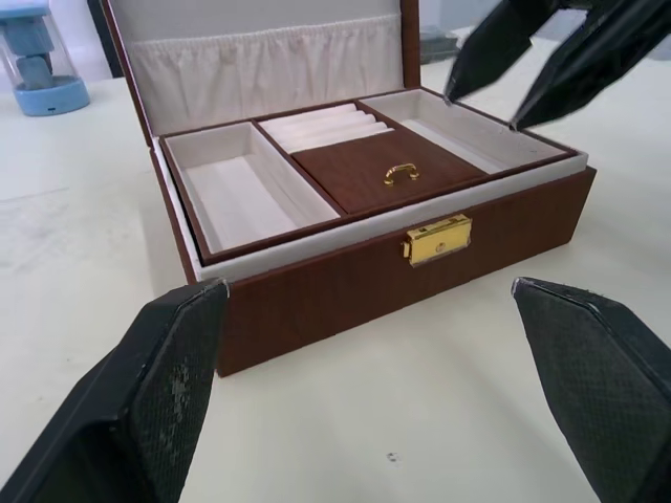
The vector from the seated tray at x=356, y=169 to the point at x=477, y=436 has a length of 5.5in.
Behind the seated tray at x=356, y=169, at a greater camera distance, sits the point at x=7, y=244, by 2.6in.
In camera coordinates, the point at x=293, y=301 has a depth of 7.1in.
